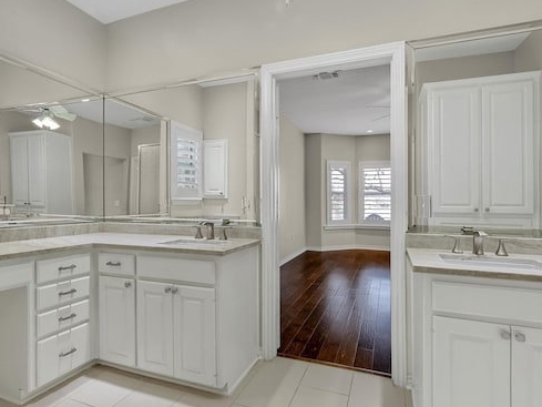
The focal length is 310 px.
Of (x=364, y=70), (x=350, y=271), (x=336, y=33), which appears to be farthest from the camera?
(x=350, y=271)

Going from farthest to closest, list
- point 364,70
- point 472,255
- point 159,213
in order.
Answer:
point 364,70 > point 159,213 > point 472,255

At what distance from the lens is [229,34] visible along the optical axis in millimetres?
2400

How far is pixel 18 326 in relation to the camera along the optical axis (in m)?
1.70

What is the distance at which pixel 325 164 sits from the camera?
7100mm

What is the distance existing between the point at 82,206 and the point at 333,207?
552 cm

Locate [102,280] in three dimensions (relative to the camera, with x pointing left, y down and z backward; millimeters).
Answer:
(1137, 516, -2051)

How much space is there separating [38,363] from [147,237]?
1010 mm

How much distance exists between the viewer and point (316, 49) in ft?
7.06

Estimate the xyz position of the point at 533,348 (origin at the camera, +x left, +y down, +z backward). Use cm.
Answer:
(-102, 57, -120)

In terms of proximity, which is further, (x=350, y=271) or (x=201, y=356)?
(x=350, y=271)

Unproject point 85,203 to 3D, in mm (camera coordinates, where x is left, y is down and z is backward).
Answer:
(1628, 1, -2675)

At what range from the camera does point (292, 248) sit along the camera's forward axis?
245 inches

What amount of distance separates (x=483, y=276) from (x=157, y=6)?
9.88 feet

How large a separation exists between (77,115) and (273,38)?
1.78 meters

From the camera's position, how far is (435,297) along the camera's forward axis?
134 centimetres

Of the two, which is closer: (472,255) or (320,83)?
(472,255)

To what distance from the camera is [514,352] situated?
1223 mm

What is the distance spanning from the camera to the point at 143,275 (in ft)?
6.32

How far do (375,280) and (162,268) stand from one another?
3513mm

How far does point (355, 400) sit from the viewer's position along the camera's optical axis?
179cm

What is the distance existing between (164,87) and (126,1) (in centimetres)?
75
